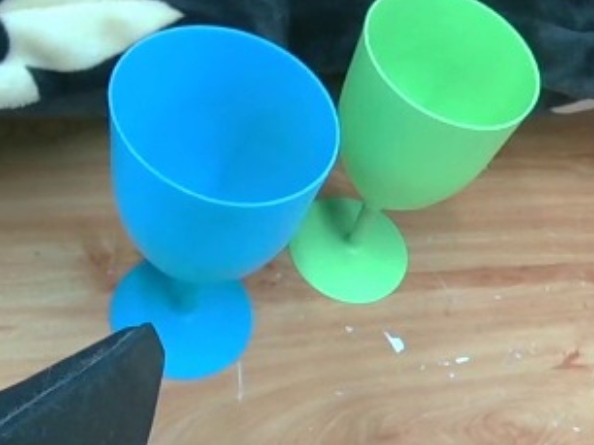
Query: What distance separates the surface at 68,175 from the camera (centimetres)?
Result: approx. 44.8 cm
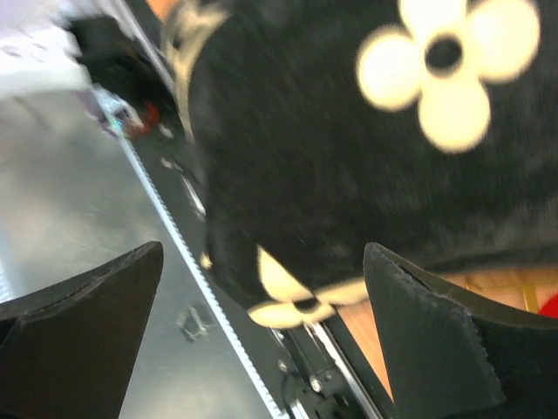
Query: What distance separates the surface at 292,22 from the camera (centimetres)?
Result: approx. 26.7 cm
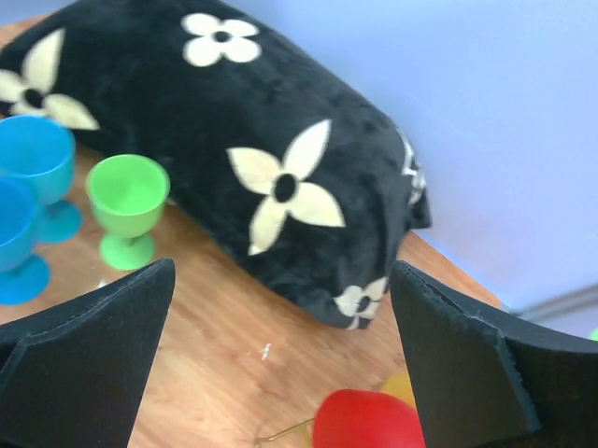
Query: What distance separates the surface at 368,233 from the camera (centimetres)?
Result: approx. 45.4 cm
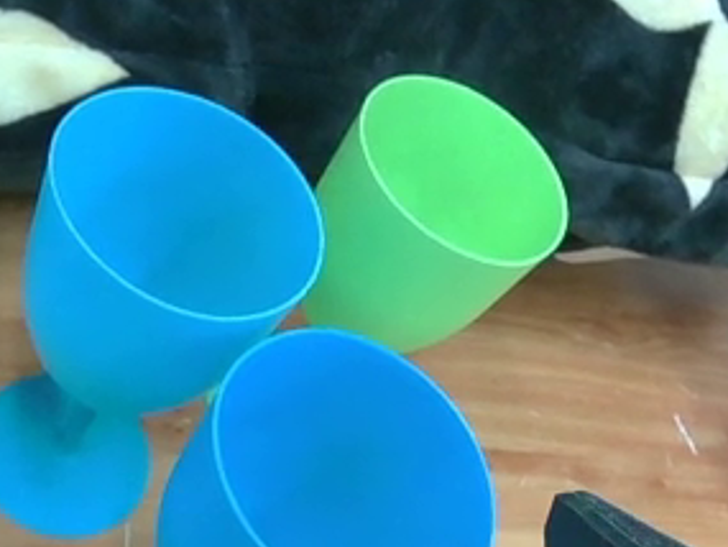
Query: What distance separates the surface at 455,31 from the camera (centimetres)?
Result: approx. 41.4 cm
